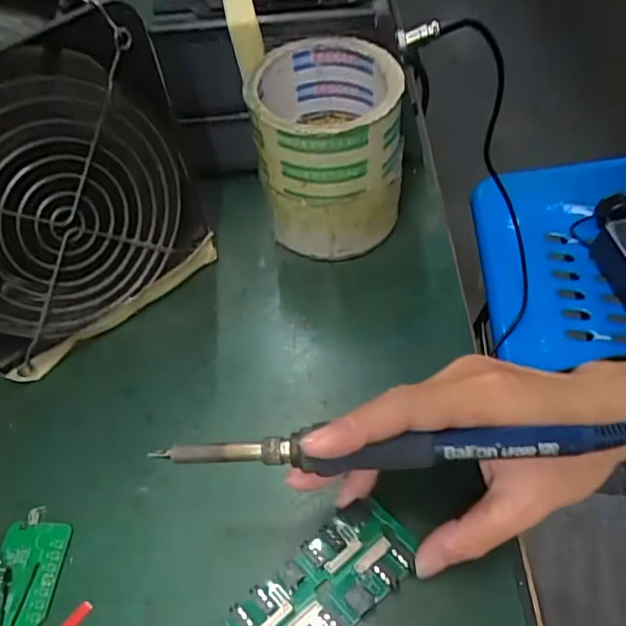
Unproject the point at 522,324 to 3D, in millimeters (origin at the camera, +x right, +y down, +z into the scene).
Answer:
(259, 20, 685)

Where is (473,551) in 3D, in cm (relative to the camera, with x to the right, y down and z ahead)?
(7.2, 10.6, 22.7)

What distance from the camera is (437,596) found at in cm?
23.6

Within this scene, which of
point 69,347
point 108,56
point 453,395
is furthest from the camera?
point 69,347

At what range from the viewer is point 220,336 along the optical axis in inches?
13.64

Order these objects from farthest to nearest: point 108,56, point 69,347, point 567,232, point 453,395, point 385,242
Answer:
1. point 567,232
2. point 385,242
3. point 69,347
4. point 108,56
5. point 453,395

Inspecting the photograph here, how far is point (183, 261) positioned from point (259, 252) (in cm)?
5.4

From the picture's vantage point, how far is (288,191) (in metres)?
0.351

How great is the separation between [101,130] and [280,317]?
132 millimetres

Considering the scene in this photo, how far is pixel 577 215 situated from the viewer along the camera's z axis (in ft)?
2.729

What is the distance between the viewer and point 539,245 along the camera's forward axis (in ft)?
2.617

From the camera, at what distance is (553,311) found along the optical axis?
0.719 m

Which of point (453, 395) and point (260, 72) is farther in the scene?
point (260, 72)

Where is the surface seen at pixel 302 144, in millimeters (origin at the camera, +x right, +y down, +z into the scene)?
(-4, -84, 320)

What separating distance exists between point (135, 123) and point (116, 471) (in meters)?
0.177

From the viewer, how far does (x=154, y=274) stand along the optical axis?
35.8cm

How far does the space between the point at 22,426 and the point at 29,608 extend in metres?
0.106

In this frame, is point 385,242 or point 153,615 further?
point 385,242

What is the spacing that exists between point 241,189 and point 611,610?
0.413 meters

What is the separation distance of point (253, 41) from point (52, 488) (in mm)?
281

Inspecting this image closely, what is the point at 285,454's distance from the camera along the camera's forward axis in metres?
0.231

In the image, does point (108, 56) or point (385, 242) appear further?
point (385, 242)

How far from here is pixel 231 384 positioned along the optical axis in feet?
1.065
